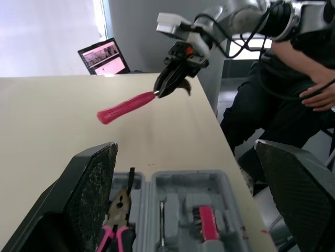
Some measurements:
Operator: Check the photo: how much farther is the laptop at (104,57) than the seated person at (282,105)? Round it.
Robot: That's about 15 centimetres.
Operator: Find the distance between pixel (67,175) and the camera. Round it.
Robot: 7 centimetres.
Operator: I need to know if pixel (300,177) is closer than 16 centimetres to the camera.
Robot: Yes
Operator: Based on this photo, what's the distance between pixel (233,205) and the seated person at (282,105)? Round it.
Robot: approx 73 centimetres
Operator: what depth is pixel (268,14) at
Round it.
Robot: 34 centimetres or so.
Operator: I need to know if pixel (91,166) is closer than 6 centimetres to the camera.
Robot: No
